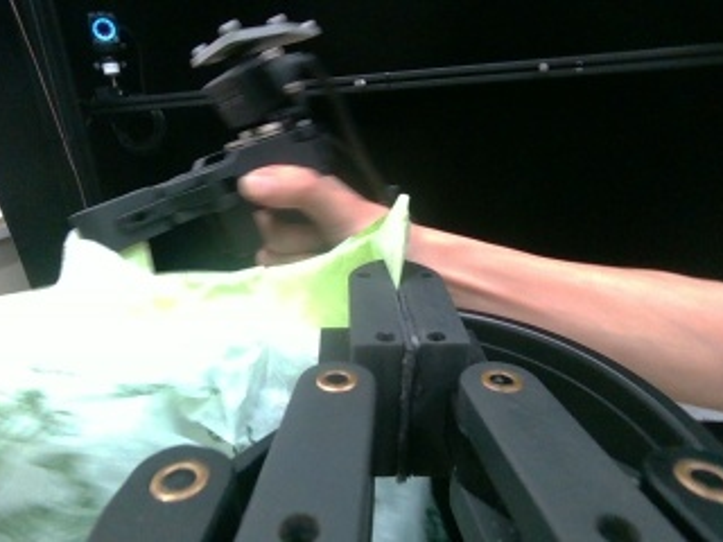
In camera coordinates, the point at [362, 25] has a depth of 113 cm.
In camera coordinates, the point at [109, 138] has a depth of 144 cm.
In camera coordinates, the point at [432, 215] has a depth of 126 cm.
In camera coordinates, the point at [493, 226] has a depth of 123 cm.
